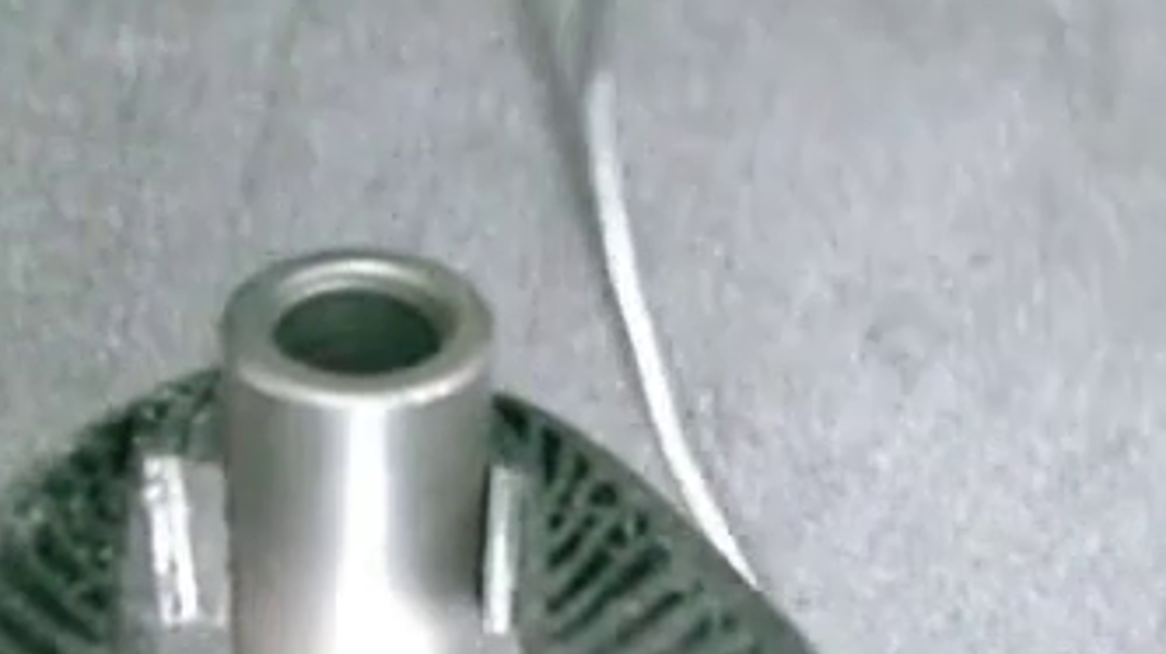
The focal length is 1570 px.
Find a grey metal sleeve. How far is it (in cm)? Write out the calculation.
Pixel: (411, 417)
Edge pixels: (229, 515), (484, 515)
Size in the image = 484 - 229 = 255 px
Real size ≈ 1.9 cm
Depth = focal length · real size / size in the image = 1570 · 1.9 / 255 = 11.7 cm
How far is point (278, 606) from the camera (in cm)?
11.7
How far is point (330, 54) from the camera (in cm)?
19.1
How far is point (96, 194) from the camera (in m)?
0.20
